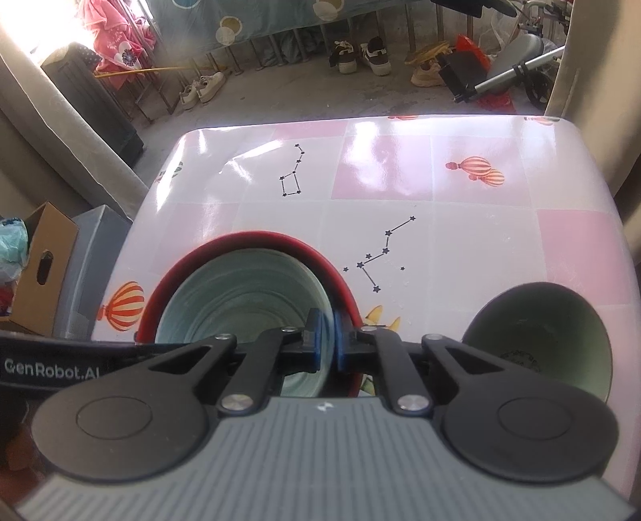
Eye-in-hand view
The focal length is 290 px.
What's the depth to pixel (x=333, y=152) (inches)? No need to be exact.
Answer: 13
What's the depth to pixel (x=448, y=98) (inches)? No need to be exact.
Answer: 42
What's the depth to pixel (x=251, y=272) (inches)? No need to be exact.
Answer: 7
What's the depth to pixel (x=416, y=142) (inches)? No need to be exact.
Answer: 13
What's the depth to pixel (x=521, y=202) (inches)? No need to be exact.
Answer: 10
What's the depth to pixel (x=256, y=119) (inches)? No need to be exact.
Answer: 50
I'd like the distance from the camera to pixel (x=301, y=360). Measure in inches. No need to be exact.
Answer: 3
